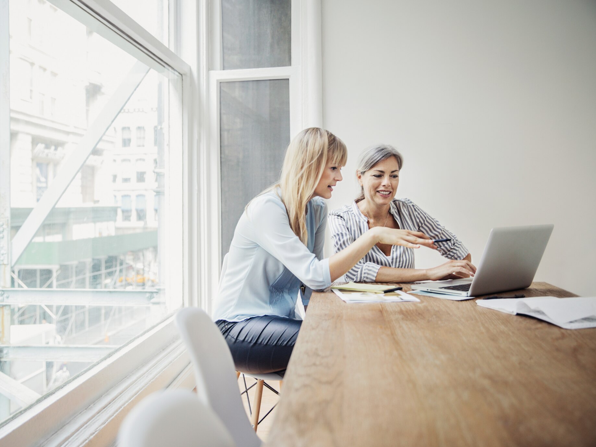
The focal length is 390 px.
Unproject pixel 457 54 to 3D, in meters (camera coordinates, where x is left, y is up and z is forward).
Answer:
(-1.03, 1.09, 2.53)

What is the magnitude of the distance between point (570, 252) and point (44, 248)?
2.89 metres

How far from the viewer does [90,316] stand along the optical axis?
5.75 ft

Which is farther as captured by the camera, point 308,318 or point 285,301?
point 285,301

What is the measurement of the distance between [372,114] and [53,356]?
2.17m

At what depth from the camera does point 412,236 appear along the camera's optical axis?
141 cm

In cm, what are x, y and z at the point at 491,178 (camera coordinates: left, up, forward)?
(-125, 29, 253)

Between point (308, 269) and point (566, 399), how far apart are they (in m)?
0.89

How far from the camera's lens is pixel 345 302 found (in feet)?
4.27

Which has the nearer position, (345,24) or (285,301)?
(285,301)

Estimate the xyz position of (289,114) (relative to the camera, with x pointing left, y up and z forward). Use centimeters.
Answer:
(6, 75, 271)

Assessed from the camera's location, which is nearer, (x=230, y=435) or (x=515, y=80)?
(x=230, y=435)

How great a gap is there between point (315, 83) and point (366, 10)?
587mm

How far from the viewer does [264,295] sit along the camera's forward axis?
1571 millimetres

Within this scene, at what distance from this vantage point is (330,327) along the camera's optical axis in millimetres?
1023

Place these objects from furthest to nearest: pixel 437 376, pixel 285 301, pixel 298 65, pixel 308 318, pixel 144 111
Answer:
pixel 298 65
pixel 144 111
pixel 285 301
pixel 308 318
pixel 437 376

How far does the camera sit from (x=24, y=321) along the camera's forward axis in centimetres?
137

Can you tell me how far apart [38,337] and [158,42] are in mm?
1651

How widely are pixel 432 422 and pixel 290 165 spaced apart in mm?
1229

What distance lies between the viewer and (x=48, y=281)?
4.96ft

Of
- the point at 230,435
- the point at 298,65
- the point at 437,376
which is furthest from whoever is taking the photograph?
the point at 298,65

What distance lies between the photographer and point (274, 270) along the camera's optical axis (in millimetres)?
1596

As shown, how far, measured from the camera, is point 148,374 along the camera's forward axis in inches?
77.9
